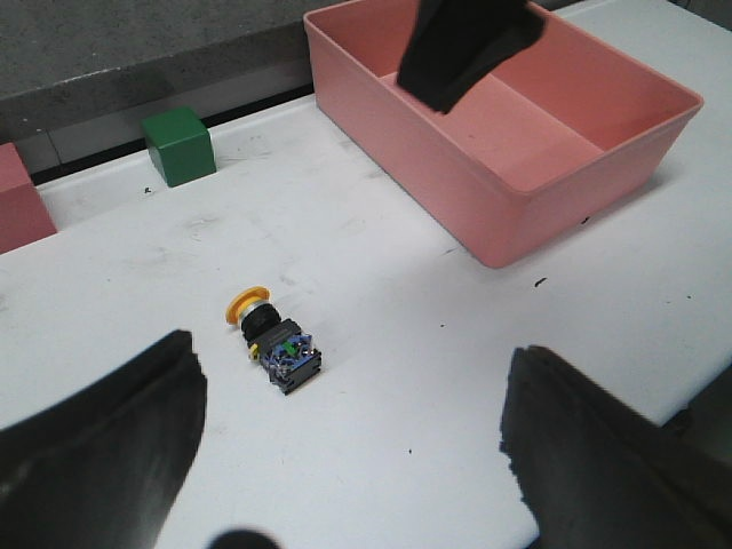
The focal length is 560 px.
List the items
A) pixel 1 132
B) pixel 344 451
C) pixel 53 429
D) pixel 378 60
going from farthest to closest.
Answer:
pixel 378 60 > pixel 1 132 > pixel 344 451 > pixel 53 429

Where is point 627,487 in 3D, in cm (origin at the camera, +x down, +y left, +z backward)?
(3.2, -3.5, -7.6)

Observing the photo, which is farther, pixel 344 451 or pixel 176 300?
pixel 176 300

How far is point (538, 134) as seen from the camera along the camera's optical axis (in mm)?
615

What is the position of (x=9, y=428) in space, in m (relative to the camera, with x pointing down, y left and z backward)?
(0.022, 0.044, -0.070)

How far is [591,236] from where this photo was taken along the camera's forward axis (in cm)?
52.3

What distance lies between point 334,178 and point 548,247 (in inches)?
8.38

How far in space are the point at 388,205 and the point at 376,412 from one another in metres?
0.208

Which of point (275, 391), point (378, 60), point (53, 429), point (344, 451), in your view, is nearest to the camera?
point (53, 429)

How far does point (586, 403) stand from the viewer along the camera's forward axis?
88mm

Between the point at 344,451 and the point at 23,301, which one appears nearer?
the point at 344,451

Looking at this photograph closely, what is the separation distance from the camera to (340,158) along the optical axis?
0.573m

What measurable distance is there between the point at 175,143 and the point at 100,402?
0.459m

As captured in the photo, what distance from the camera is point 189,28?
54.4 cm

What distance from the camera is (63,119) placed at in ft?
1.633

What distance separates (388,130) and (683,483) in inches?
18.49

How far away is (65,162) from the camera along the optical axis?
0.537 meters

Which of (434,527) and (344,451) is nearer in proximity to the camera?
(434,527)

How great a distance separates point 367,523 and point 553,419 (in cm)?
29.5

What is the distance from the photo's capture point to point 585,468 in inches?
3.36

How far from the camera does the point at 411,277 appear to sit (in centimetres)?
48.1

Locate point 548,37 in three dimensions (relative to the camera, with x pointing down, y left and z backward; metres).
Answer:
(-0.227, -0.194, -0.605)

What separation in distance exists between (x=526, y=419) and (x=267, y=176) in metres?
0.476
